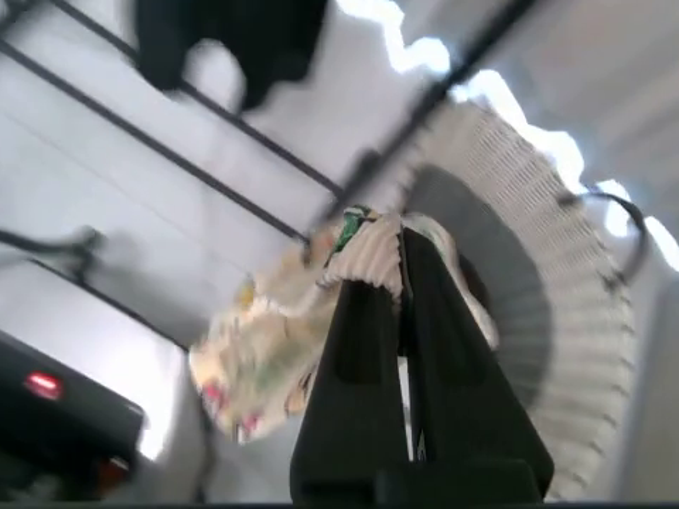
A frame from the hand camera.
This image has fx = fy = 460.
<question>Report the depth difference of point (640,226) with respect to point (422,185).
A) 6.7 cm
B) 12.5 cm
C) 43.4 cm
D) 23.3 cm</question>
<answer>C</answer>
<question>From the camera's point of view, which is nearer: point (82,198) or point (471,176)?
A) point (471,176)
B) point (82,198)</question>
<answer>A</answer>
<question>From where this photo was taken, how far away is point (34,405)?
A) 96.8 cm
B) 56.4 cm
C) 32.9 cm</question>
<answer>B</answer>
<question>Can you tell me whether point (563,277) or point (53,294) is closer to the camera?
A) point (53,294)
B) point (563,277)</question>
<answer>A</answer>
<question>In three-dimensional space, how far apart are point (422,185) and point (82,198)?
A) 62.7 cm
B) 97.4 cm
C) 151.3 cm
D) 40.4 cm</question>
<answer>A</answer>
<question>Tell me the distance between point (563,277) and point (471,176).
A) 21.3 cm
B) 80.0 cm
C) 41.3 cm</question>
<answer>A</answer>
